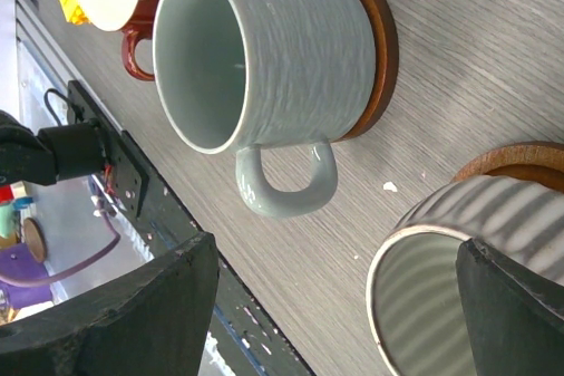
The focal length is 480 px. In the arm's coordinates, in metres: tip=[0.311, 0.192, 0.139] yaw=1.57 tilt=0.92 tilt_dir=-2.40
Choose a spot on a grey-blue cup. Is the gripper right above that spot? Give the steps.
Grey-blue cup: pixel (262, 38)
Where the gripper would land: (426, 209)
Error right in the image ≈ -0.082 m
Error up in the image ≈ 0.065 m
Image right, in the arm's axes = (cos(yaw), sin(yaw)) = (cos(1.57), sin(1.57)) = (0.001, 1.000)
Image up, in the arm's axes = (-sin(yaw), cos(yaw)) = (-1.000, 0.001)
Move = error right × image right + error up × image up = -0.082 × (0.001, 1.000) + 0.065 × (-1.000, 0.001) = (-0.065, -0.082) m
New position = tip + move = (0.311, 0.192) + (-0.065, -0.082) = (0.246, 0.110) m
Length of the move = √((-0.065)² + (-0.082)²) = 0.105 m
Lined up (within 0.02 m)? 0.105 ≥ 0.02, so no
